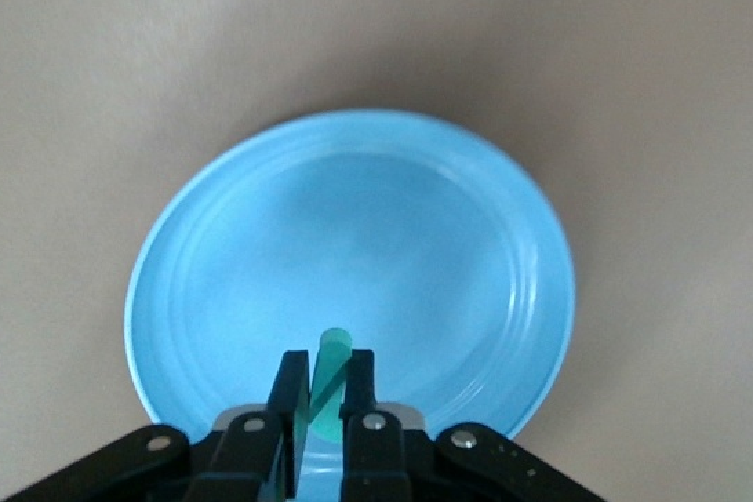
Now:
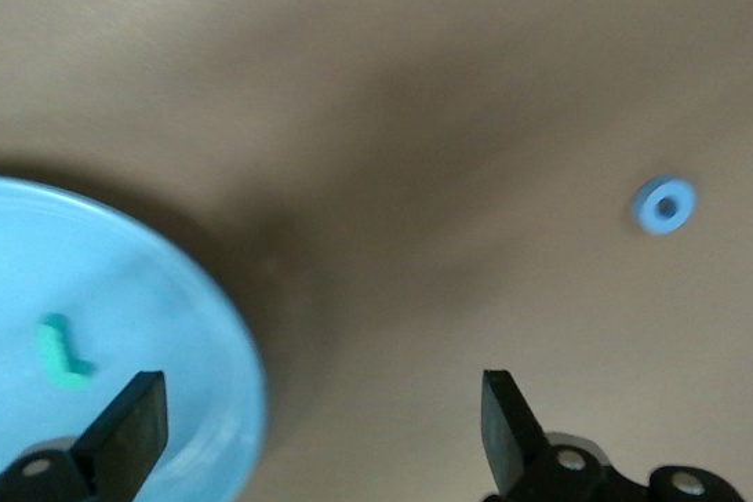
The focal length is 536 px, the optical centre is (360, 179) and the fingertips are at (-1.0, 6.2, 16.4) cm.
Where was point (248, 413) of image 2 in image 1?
[559, 263]
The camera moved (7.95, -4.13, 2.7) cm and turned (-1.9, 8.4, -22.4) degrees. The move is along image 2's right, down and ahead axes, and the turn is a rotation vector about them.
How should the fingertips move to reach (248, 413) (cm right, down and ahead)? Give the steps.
Match in image 1: (559, 263)
Lens distortion: small
With the camera's turn undone = (559, 263) rotated by (1.9, -8.4, 22.4) degrees = (434, 294)
Parallax in x = 434 - 248 = 186 px
Pixels from centre = 434 - 360 = 74 px
Depth = (focal length × move right - pixels from centre × move ahead) / parallax = (536 × 7.95 - 74 × 2.7) / 186 = (4261.2 - 199.8) / 186 = 4061.4 / 186 = 21.8 cm
Right of the camera = (x - centre x) × depth / focal length = (248 - 360) × 21.8 / 536 = -4.6 cm
Down from the camera = (y - centre y) × depth / focal length = (413 - 179) × 21.8 / 536 = 9.5 cm
Offset = (right, down, depth) - fingertips = (-4.6, 9.5, 21.8) - (-1.0, 6.2, 16.4) = (-3.6, 3.3, 5.4) cm
Between the fingers? no
